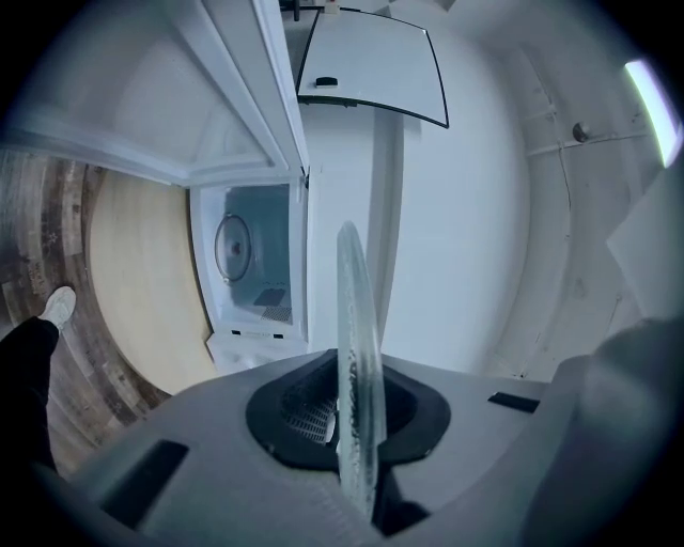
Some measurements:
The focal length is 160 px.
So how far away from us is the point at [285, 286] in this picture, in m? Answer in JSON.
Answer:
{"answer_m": 0.522}
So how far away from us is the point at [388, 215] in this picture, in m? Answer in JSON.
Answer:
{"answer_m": 1.045}
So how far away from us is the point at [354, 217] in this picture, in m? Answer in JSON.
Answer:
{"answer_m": 1.031}
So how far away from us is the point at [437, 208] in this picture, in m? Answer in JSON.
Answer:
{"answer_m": 0.920}
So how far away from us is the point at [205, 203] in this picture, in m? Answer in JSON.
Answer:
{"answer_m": 0.245}
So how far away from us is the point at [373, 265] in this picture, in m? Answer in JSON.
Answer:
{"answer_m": 1.117}
